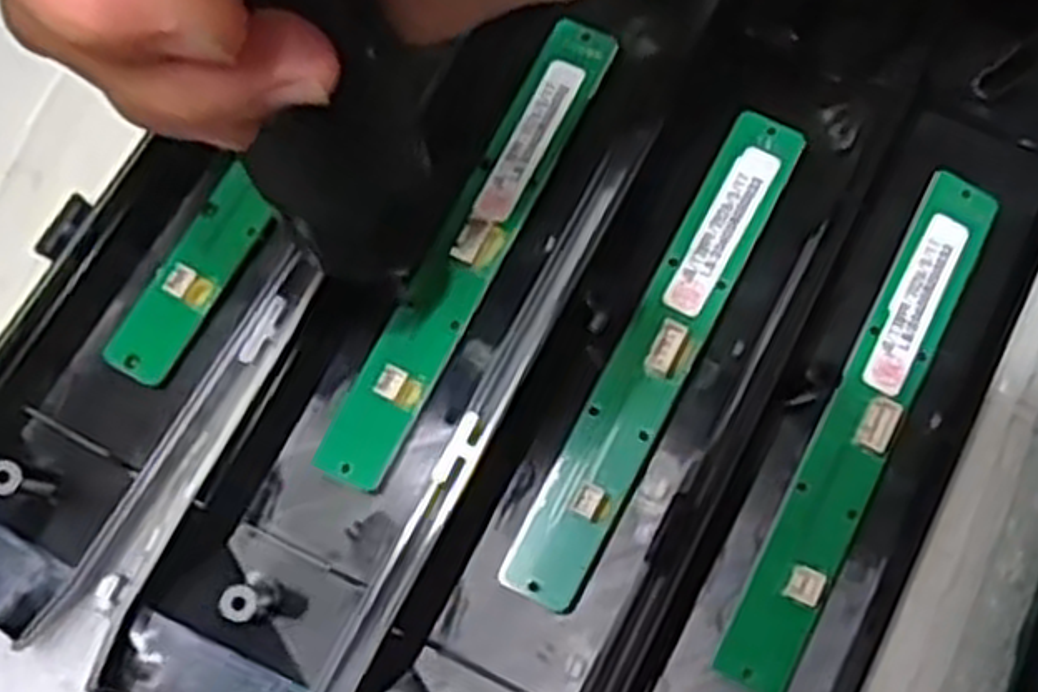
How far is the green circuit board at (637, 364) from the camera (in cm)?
30.6
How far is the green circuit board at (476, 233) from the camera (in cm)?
31.7
